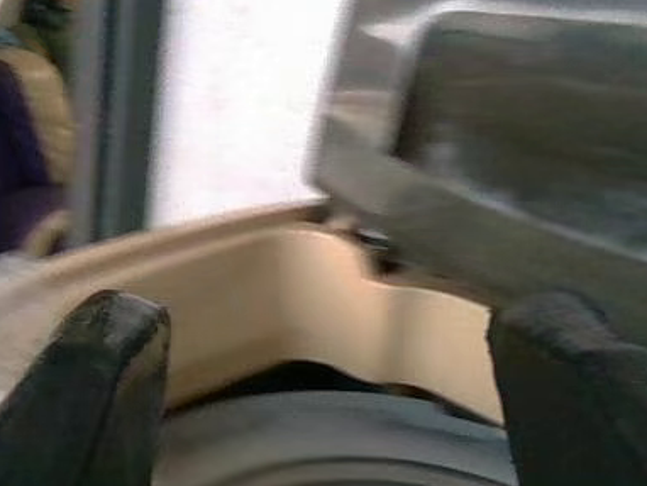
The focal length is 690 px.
Is the spot at (176, 280) further away from the camera than the spot at (75, 436)? Yes or no? yes
Is the spot at (77, 83) further away from the camera than the spot at (229, 386)? Yes or no? yes
Is the spot at (239, 4) further away from the camera than the spot at (390, 437)? Yes or no? yes
Camera-to-spot at (371, 229) range? 425 mm
what's the real distance the spot at (229, 386) to the spot at (390, 437) 105 mm
What is the distance between the spot at (371, 229) and the spot at (176, 280), measured point to point? 126 mm
